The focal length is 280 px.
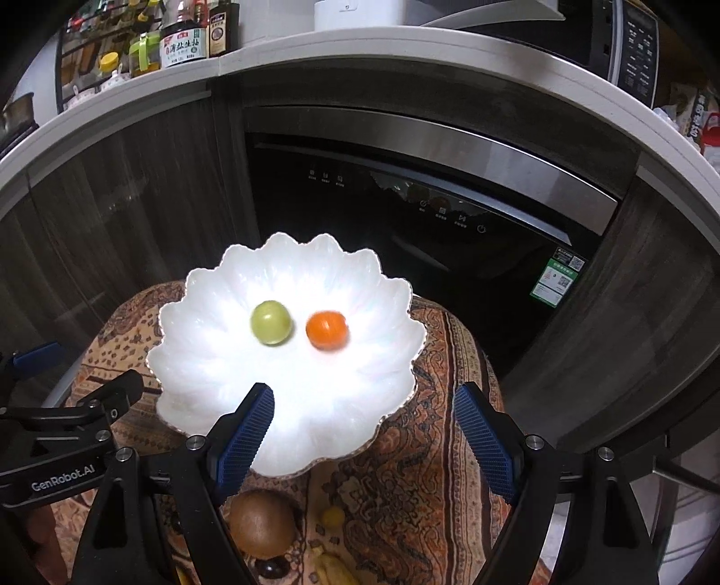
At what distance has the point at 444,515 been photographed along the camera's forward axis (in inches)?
7.74

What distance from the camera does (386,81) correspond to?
24.9 centimetres

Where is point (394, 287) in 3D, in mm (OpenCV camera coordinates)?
(34, -24, 305)

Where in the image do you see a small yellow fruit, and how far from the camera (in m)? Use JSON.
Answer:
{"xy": [333, 515], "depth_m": 0.186}

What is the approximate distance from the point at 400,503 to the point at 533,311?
30.8cm

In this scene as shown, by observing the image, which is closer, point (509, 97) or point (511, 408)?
point (509, 97)

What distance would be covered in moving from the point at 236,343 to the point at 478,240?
0.330 m

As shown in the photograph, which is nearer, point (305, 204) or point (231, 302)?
point (231, 302)

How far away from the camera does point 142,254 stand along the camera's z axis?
387 millimetres

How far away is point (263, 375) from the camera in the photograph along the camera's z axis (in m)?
0.286

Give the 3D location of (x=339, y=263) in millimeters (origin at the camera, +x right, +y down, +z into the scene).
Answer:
(-29, -57, 341)

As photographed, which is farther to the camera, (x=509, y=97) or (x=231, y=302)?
(x=231, y=302)

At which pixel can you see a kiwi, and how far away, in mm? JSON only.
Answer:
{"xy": [262, 521], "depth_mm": 156}

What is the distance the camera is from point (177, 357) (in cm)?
24.8

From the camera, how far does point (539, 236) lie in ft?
0.915

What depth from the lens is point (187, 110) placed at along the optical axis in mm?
318

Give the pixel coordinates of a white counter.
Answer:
(405, 44)

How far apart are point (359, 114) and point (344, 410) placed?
0.353m

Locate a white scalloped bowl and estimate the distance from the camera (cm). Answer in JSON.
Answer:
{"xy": [189, 378], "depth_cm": 24.9}

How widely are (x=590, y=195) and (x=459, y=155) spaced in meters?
0.161

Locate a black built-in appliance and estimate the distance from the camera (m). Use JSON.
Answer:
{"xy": [440, 212], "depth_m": 0.339}

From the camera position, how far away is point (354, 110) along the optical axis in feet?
0.974

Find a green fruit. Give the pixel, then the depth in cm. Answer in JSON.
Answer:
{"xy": [270, 322], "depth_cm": 29.2}
